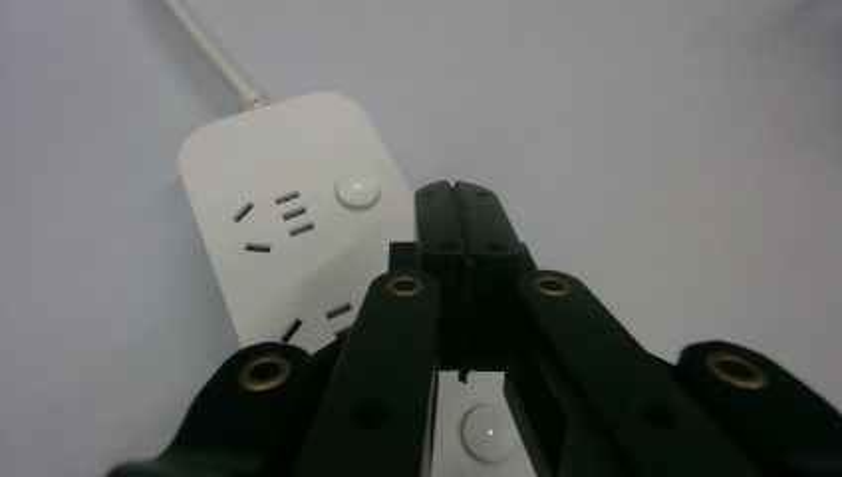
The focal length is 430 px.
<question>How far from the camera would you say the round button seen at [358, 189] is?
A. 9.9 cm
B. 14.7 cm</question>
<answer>B. 14.7 cm</answer>
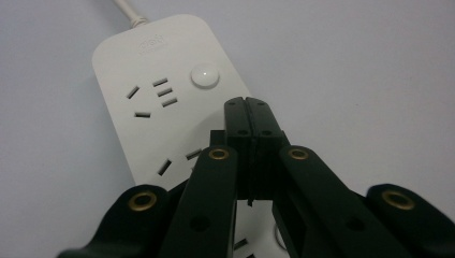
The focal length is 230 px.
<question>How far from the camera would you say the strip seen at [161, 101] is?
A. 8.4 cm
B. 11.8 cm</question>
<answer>B. 11.8 cm</answer>
